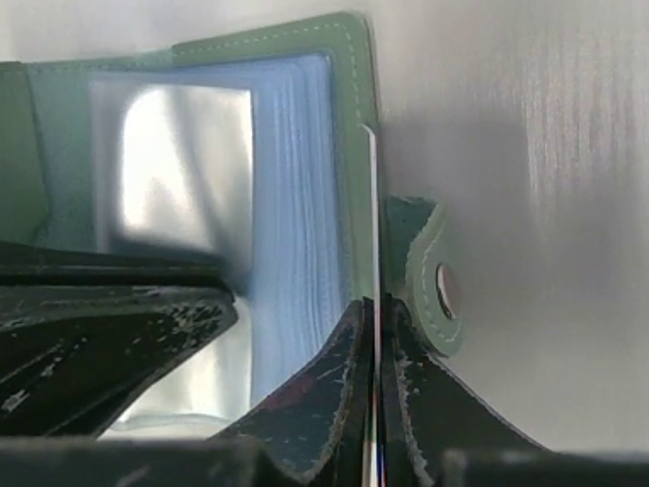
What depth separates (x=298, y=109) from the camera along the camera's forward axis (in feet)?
0.523

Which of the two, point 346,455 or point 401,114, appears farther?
point 401,114

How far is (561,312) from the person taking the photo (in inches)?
5.40

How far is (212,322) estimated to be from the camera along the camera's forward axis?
0.169 meters

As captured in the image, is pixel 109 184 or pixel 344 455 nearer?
pixel 344 455

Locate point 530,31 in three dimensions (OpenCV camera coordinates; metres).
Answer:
(0.041, -0.043, 0.129)

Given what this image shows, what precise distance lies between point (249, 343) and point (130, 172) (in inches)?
2.21

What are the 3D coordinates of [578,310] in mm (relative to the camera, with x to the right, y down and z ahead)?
(53, 14, 135)

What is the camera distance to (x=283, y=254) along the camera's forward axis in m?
0.169

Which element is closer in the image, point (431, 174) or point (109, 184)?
point (431, 174)

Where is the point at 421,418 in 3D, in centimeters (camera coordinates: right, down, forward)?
(1.2, 2.2, 8.4)

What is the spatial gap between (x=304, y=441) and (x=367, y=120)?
0.092m

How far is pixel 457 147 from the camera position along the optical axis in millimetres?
143

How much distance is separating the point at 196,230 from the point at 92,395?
47 millimetres

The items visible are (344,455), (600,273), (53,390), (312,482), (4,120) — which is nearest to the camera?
(312,482)

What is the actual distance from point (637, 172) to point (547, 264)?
2.6 cm

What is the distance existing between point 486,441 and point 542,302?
7.0 cm

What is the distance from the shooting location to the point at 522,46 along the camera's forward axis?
0.429ft

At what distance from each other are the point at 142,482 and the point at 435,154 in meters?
0.121

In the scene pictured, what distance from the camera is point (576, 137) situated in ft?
0.421

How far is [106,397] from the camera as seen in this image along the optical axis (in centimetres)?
16.5

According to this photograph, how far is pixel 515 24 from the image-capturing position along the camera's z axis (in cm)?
13.1

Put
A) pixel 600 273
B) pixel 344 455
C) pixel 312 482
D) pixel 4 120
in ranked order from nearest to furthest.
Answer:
pixel 312 482
pixel 344 455
pixel 600 273
pixel 4 120
